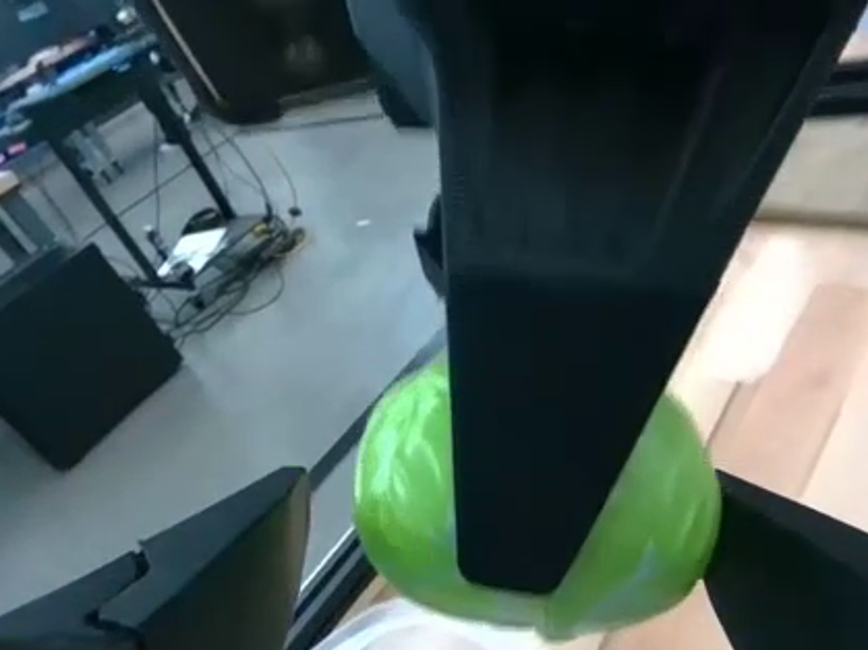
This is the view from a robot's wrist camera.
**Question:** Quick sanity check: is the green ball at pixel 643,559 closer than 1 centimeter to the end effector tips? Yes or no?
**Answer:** no

